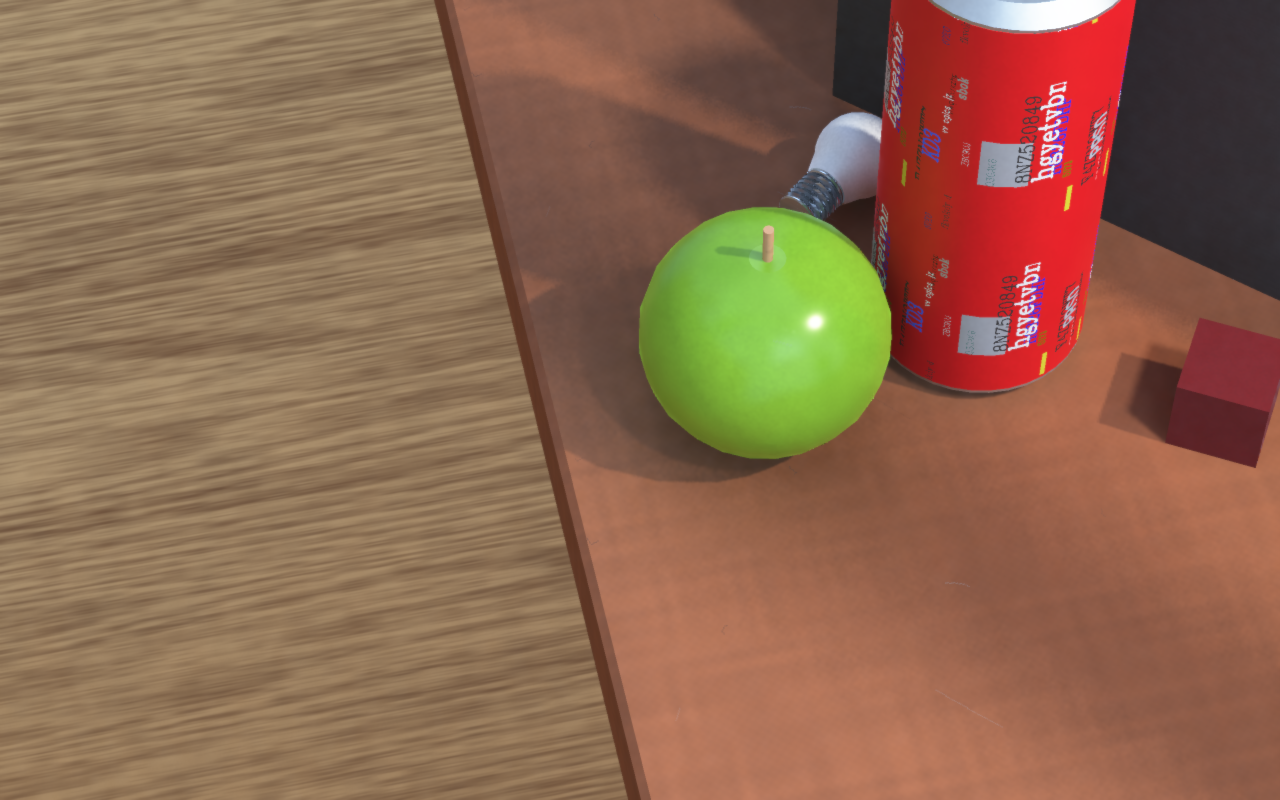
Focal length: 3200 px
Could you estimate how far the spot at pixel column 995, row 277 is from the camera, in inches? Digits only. 29.2
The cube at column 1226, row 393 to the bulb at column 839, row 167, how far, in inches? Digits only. 4.6
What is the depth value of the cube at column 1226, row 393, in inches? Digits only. 29.6
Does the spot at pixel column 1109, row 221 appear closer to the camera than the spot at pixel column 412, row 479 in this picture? Yes
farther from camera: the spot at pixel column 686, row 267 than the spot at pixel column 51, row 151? No
